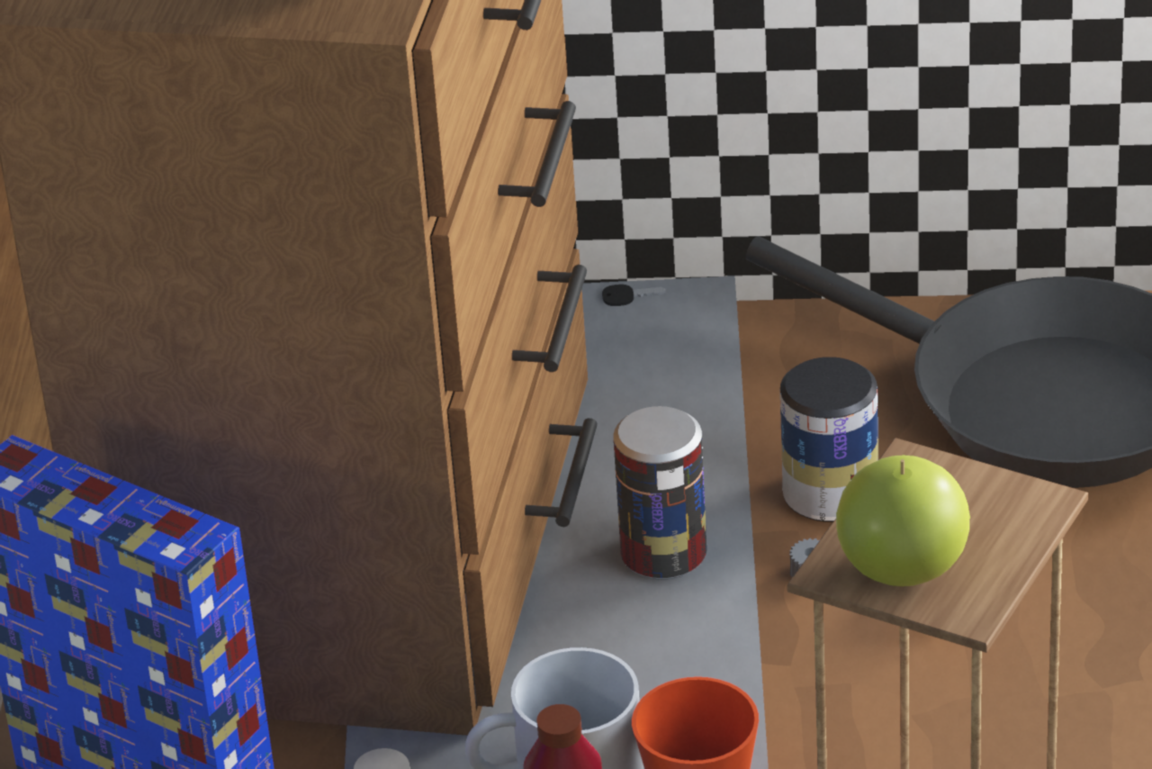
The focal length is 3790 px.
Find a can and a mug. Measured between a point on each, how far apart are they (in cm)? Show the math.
Can: at (660, 493), depth ≈ 282.6 cm
Mug: at (576, 686), depth ≈ 272.3 cm
Offset in the image plane ≈ 15.0 cm
Depth offset = 282.6 - 272.3 = 10.3 cm
Distance = √(offset in the image plane² + depth offset²) = √(15.0² + 10.3²) = 18.2 cm
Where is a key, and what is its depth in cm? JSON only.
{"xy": [626, 294], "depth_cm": 316.8}
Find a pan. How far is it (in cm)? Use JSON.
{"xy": [1022, 368], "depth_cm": 305.9}
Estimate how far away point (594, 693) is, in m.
2.725
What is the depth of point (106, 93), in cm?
245.9
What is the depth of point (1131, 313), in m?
3.068
